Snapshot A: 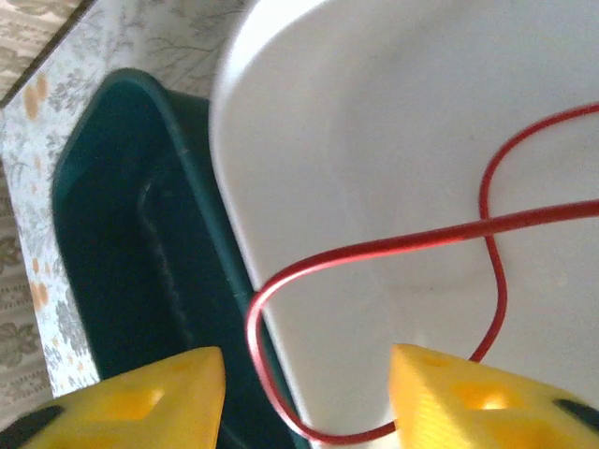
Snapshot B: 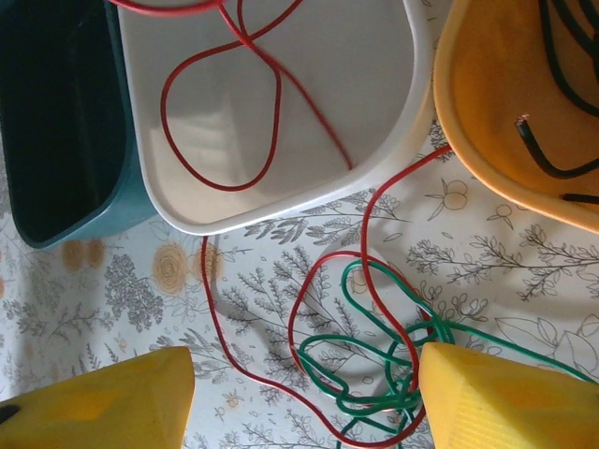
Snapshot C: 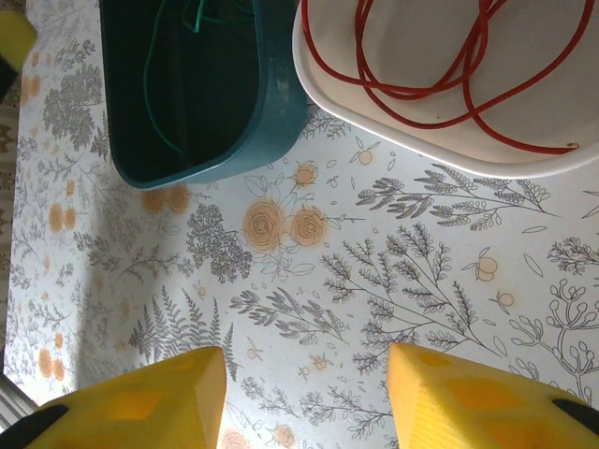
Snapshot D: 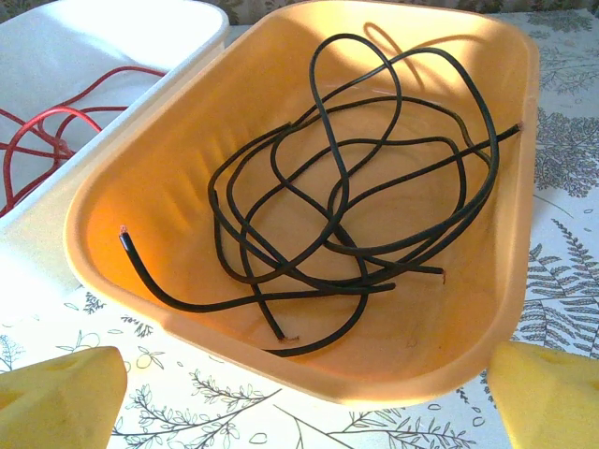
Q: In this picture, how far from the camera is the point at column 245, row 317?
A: 0.172 m.
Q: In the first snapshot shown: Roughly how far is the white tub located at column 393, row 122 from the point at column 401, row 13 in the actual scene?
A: 0.042 m.
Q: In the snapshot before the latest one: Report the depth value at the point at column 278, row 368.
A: 0.280 m.
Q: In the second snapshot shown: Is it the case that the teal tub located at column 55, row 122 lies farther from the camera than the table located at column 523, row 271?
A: Yes.
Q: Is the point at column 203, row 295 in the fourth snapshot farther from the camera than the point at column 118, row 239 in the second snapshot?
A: No.
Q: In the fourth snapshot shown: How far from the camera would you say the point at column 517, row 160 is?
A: 0.143 m.
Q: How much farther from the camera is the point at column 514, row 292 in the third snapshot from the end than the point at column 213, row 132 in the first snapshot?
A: 0.035 m.
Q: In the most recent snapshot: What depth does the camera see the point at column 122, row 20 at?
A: 0.287 m.
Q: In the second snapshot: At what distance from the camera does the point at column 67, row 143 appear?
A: 0.340 m.
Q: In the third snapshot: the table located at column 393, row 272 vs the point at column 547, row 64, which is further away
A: The table located at column 393, row 272.
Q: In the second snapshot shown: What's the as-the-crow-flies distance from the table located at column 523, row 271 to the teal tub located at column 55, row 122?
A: 0.392 m.
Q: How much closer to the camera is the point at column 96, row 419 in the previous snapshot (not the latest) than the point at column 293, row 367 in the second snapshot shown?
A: 0.170 m.
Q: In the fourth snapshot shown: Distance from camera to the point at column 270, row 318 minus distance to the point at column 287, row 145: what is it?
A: -0.078 m.
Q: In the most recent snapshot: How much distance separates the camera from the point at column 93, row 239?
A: 0.134 m.
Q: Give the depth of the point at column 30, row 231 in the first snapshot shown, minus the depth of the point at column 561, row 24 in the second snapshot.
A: 0.320 m.
